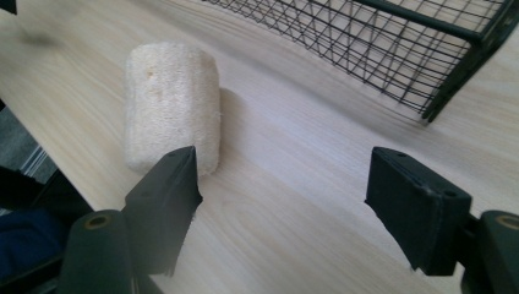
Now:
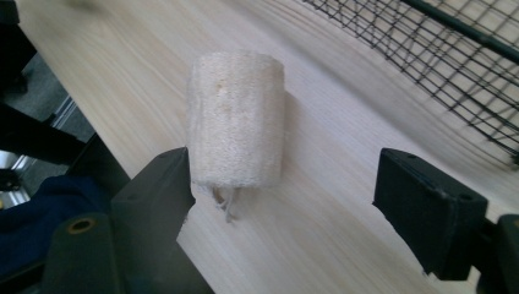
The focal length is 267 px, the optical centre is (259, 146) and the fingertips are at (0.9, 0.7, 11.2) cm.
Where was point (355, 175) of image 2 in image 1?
[291, 152]
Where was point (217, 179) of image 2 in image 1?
[149, 157]
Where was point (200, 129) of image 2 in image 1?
[133, 114]
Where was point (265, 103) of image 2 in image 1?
[194, 86]
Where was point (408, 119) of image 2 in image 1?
[332, 96]
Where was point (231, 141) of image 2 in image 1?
[161, 120]
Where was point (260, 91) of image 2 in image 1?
[188, 75]
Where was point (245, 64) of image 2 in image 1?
[173, 53]
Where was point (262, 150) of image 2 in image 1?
[192, 126]
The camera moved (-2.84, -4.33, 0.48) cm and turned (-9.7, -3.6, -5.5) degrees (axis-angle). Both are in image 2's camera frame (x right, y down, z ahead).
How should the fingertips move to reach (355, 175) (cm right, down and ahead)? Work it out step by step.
Match in image 1: (291, 152)
Lens distortion: small
With the camera's turn undone = (291, 152) rotated by (9.7, 3.6, 5.5) degrees = (310, 110)
Shift in y = 110 - 175 = -65 px
Pixels from centre = 110 - 146 = -36 px
Depth = (focal length × move down - pixels from centre × move ahead) / shift = (267 × (-4.33) - (-36) × 0.48) / (-65) = (-1156.11 - (-17.28)) / (-65) = -1138.83 / (-65) = 17.5 cm
Right of the camera = (x - centre x) × depth / focal length = (355 - 259) × 17.5 / 267 = 6.3 cm
Down from the camera = (y - centre y) × depth / focal length = (175 - 146) × 17.5 / 267 = 1.9 cm
From the fingertips = (right, down, depth) - fingertips = (6.3, 1.9, 17.5) - (0.9, 0.7, 11.2) = (5.4, 1.2, 6.3) cm
Between the fingers? no
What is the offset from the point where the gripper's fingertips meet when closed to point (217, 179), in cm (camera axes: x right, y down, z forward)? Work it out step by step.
Match in image 1: (149, 157)
Lens distortion: small
With the camera's turn undone = (149, 157) rotated by (9.7, 3.6, 5.5) degrees = (169, 102)
Shift in y = 102 - 179 = -77 px
Pixels from centre = 102 - 146 = -44 px
Depth = (focal length × move down - pixels from centre × move ahead) / shift = (267 × (-4.33) - (-44) × 0.48) / (-77) = (-1156.11 - (-21.12)) / (-77) = -1134.99 / (-77) = 14.7 cm
Right of the camera = (x - centre x) × depth / focal length = (217 - 259) × 14.7 / 267 = -2.3 cm
Down from the camera = (y - centre y) × depth / focal length = (179 - 146) × 14.7 / 267 = 1.8 cm
From the fingertips = (right, down, depth) - fingertips = (-2.3, 1.8, 14.7) - (0.9, 0.7, 11.2) = (-3.2, 1.1, 3.5) cm
Between the fingers? no
